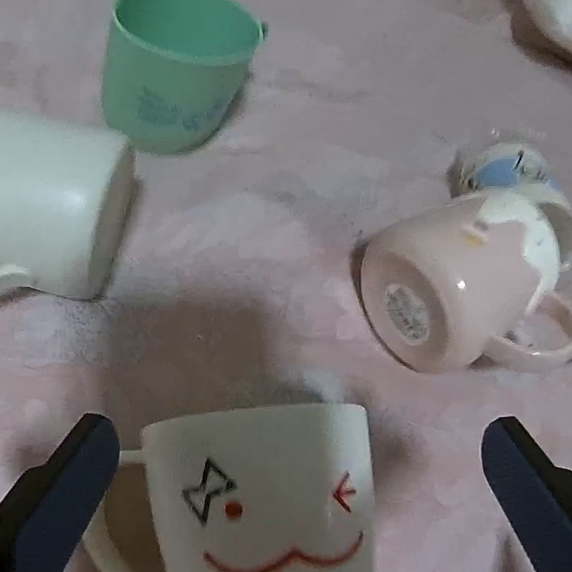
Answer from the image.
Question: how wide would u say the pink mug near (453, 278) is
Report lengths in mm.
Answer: 78

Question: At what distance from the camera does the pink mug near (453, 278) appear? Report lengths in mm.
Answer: 200

